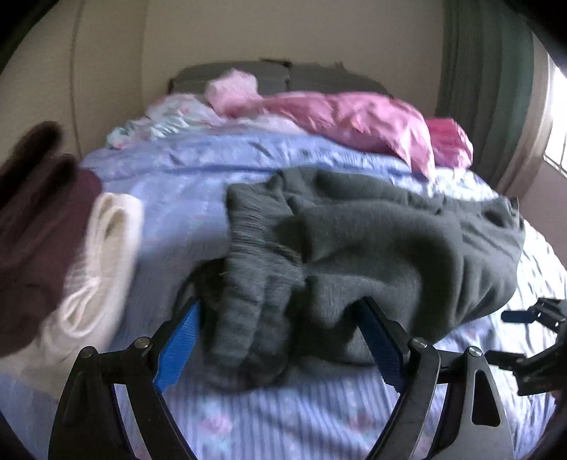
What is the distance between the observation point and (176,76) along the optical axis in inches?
47.85

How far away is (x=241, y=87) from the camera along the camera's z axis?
2.552 feet

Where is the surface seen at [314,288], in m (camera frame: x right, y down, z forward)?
(0.017, 0.024, 0.106)

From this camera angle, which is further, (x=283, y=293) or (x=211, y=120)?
(x=211, y=120)

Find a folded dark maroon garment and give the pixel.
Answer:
(32, 219)

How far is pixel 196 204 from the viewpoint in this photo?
0.277m

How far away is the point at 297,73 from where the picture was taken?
1.319 m

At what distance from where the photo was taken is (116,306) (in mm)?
138

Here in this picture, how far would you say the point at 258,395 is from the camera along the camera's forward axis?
122mm

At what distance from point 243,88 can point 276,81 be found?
2.392 ft

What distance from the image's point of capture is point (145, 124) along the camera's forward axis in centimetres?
61.8

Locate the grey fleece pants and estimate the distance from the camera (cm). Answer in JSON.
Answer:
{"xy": [383, 241], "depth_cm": 12.1}

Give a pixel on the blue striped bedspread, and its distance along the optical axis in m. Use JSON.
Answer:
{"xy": [184, 177], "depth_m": 0.324}

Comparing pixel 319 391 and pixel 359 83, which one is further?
pixel 359 83

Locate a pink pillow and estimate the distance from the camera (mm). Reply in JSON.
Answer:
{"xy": [450, 145], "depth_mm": 566}

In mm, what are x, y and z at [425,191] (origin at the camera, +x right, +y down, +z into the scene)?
(309, -105, 382)

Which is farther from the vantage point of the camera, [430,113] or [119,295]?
[430,113]

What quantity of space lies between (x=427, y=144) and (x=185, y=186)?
0.599 meters

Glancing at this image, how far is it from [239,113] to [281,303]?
27.23 inches

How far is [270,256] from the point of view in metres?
0.115

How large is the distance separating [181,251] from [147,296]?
0.204 ft
